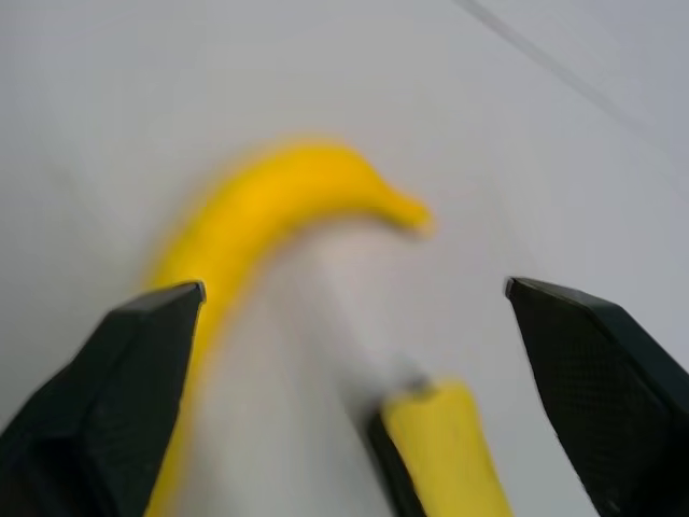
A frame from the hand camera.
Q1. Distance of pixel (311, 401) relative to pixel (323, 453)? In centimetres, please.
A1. 1.8

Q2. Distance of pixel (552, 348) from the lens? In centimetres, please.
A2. 8.3

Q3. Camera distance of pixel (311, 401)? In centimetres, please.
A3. 15.0

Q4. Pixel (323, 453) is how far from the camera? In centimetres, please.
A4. 14.5

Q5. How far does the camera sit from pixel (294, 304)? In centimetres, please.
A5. 15.9

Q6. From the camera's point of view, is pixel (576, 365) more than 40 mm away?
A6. yep

